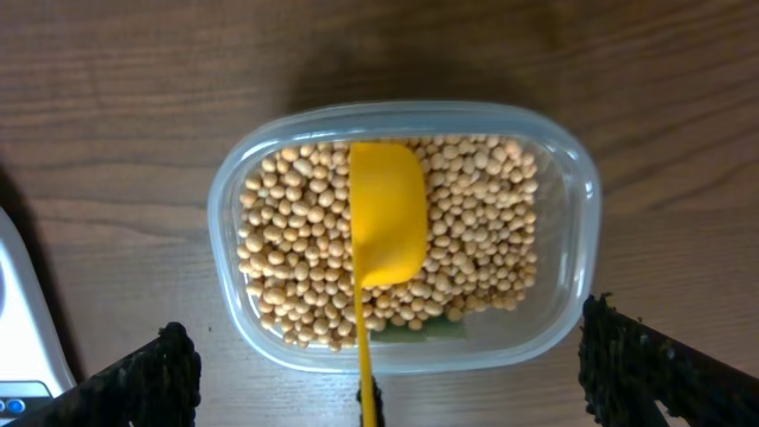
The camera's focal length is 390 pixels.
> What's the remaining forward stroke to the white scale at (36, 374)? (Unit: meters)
Approximately 0.110 meters.
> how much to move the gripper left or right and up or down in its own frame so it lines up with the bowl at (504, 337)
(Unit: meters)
Right by 0.061 meters / down by 0.059 meters.
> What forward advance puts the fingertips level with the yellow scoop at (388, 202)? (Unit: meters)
Approximately 0.068 meters.
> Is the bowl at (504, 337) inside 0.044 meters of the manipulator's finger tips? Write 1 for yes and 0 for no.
0
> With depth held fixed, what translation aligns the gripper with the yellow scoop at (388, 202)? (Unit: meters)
Right by 0.005 meters / up by 0.012 meters.
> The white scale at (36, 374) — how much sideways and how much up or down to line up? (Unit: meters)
Left by 0.224 meters / down by 0.130 meters.
